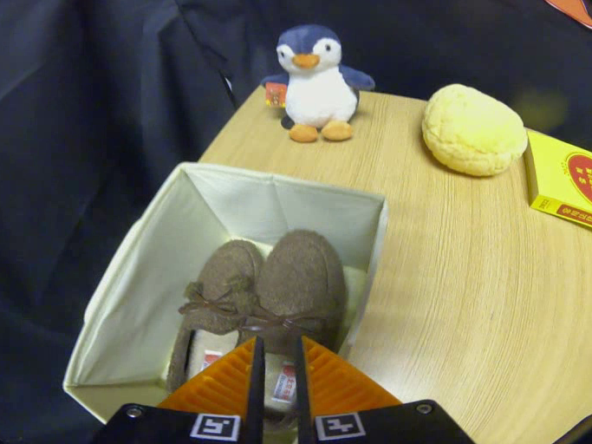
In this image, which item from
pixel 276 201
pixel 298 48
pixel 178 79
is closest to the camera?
pixel 276 201

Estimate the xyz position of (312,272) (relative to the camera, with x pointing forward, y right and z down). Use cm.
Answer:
(24.6, 1.5, 5.1)

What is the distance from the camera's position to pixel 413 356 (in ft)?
0.88

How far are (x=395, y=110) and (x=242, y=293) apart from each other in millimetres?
469

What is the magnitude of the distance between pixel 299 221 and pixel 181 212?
0.360 feet

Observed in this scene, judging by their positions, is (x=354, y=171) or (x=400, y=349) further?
(x=354, y=171)

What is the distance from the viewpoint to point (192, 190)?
0.834 ft

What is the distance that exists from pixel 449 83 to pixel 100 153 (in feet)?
2.74

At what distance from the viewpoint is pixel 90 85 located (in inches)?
18.07

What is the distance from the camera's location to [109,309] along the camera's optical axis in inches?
7.33

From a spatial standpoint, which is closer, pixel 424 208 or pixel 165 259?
pixel 165 259

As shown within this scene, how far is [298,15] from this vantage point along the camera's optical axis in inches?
19.28

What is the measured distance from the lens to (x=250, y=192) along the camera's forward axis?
0.24 meters

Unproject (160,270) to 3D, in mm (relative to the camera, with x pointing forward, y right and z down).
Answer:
(240, -125, 52)

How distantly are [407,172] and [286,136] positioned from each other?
0.22 m

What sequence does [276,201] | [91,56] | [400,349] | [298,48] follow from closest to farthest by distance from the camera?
[276,201] → [400,349] → [298,48] → [91,56]

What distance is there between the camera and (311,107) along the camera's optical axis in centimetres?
41.5

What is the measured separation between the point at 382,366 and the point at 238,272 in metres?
0.20

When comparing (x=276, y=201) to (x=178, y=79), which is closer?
(x=276, y=201)

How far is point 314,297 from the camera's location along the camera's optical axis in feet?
0.78

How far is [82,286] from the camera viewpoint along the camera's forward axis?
1.813ft

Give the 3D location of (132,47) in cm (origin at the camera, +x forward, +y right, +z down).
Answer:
(48.9, -39.9, -50.6)

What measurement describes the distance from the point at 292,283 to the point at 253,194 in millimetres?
95
